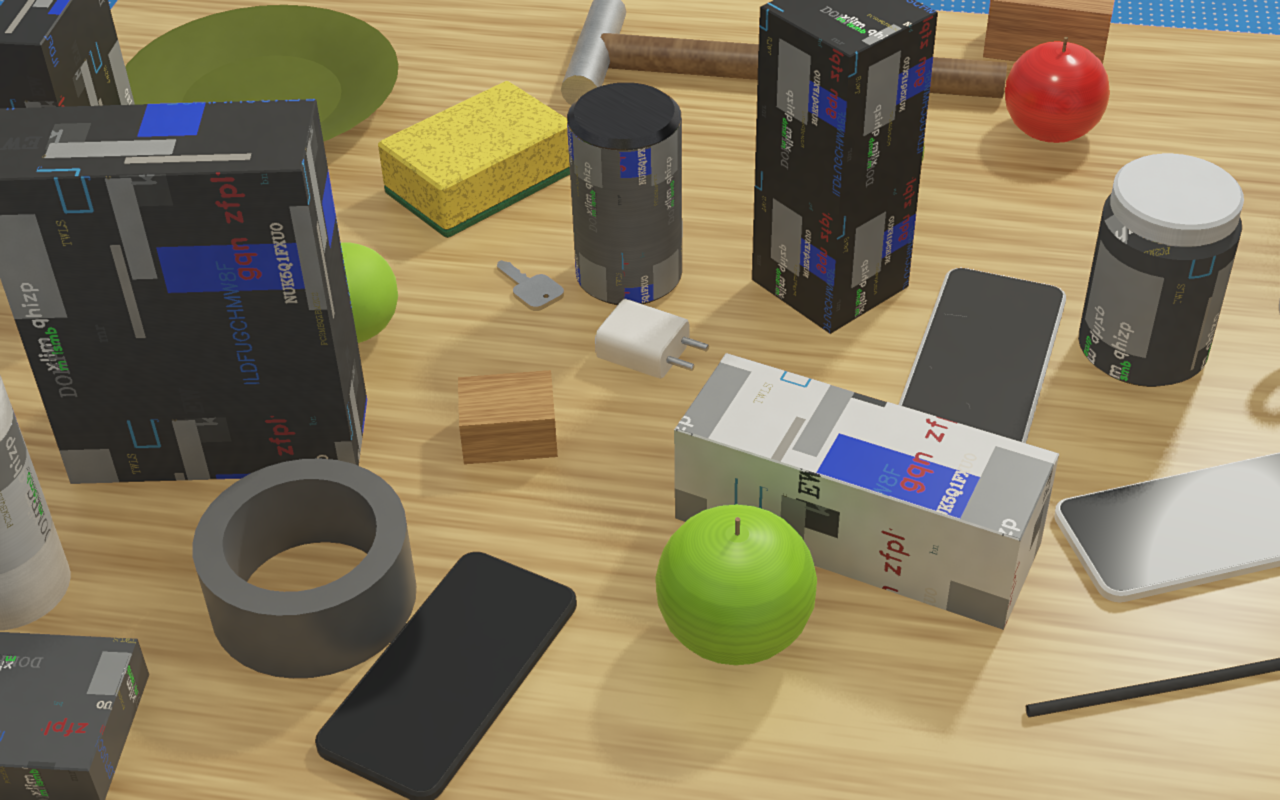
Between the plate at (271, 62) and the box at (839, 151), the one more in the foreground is the box.
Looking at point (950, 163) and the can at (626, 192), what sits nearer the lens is the can at (626, 192).
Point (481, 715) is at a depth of 840 mm.
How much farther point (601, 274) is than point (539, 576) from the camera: 153 mm.
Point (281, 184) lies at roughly 837 mm from the camera.
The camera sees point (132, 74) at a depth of 1240 mm.
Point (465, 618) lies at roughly 884 mm from the camera.
